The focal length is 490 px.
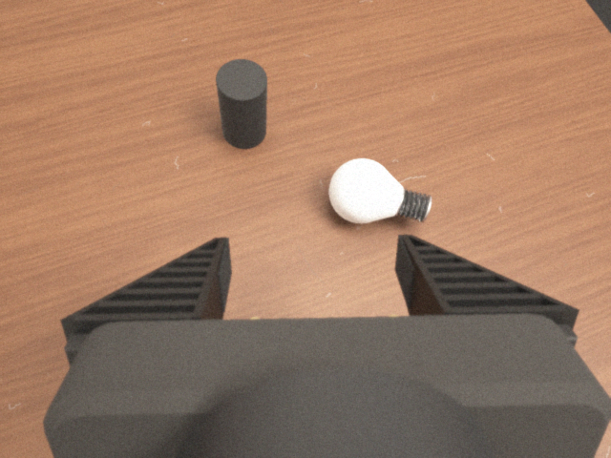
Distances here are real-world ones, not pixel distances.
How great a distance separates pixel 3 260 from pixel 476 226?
0.269m

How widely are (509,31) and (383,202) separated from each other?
19.3 centimetres

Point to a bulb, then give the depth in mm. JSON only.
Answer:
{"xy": [373, 194], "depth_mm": 262}

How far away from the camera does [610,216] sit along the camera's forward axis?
0.309 meters

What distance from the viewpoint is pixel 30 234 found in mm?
273

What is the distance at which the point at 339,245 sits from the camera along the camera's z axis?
286 mm

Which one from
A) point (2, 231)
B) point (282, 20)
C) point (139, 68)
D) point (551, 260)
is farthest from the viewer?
point (282, 20)

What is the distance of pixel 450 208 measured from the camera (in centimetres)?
30.1

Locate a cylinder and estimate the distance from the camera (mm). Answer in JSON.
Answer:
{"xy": [242, 102], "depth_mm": 261}

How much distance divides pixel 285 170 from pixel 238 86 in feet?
0.200

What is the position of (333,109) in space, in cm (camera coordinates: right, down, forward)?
(1.8, -7.8, 32.2)

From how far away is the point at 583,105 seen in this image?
34.0 centimetres

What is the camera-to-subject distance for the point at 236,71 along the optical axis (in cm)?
26.6

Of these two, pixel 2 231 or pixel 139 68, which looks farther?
pixel 139 68

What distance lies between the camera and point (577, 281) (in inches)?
11.41

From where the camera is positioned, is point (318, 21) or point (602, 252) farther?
point (318, 21)

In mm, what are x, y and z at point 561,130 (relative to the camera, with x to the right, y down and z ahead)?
(171, -66, 331)

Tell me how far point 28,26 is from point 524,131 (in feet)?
1.100

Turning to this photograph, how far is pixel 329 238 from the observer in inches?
11.31
